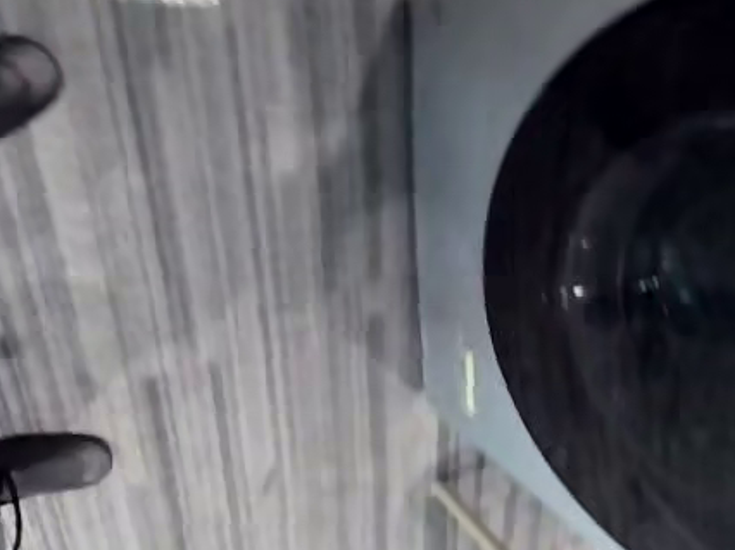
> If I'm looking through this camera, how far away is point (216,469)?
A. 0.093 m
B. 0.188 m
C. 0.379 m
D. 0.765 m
D.
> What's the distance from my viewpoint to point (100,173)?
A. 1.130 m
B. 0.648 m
B.
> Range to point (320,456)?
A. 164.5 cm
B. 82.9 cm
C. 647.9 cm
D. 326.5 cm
B.
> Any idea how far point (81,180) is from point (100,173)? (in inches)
0.8 in.
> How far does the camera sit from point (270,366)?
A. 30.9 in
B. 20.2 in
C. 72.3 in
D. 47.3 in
A.
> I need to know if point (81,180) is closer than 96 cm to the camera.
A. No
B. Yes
B.
